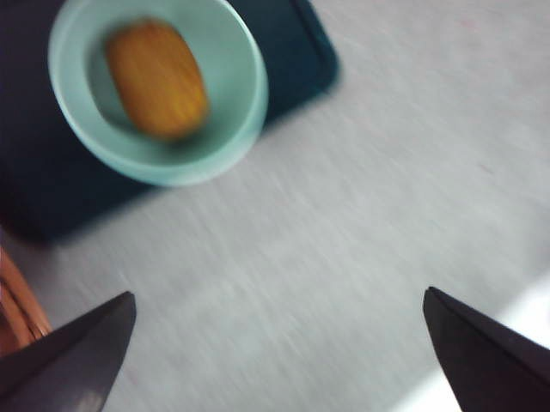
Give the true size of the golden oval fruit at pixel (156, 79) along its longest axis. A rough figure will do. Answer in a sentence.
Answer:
It's 79 millimetres long.
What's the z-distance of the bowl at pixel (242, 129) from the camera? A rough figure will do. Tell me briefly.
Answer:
Roughly 261 millimetres.
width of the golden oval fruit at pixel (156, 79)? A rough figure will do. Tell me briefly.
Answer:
55 millimetres, roughly.
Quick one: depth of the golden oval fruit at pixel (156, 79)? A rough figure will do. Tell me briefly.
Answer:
About 250 millimetres from the camera.
